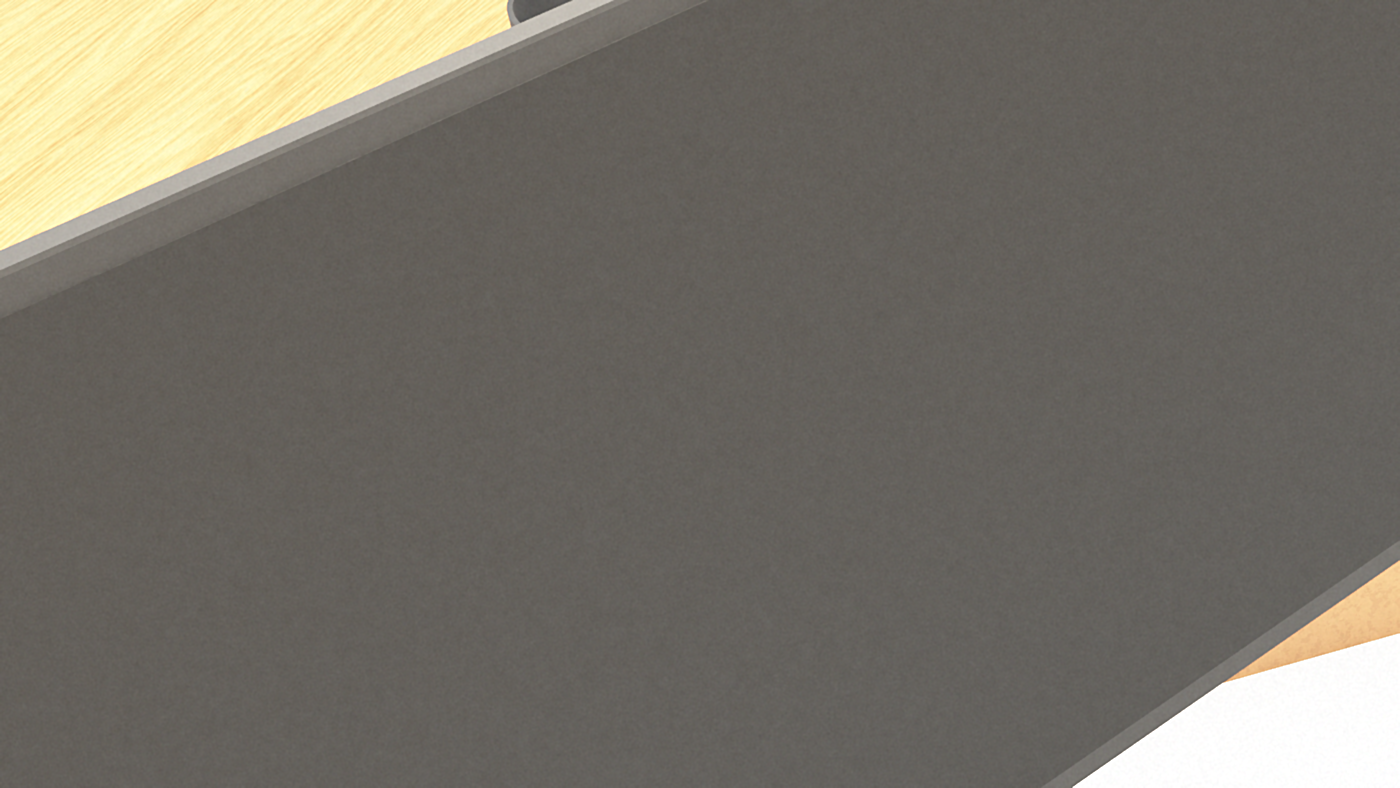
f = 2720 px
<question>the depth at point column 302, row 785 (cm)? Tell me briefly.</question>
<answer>Approximately 62 centimeters.</answer>
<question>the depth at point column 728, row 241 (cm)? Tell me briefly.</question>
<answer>Approximately 63 centimeters.</answer>
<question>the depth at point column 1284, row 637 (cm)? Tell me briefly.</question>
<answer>Approximately 91 centimeters.</answer>
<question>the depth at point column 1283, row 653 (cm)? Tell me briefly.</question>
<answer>Approximately 107 centimeters.</answer>
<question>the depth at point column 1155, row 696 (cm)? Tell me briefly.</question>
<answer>Approximately 87 centimeters.</answer>
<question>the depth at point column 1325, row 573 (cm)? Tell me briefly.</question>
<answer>Approximately 91 centimeters.</answer>
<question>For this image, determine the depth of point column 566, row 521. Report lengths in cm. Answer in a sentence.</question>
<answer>It's about 64 centimeters away.</answer>
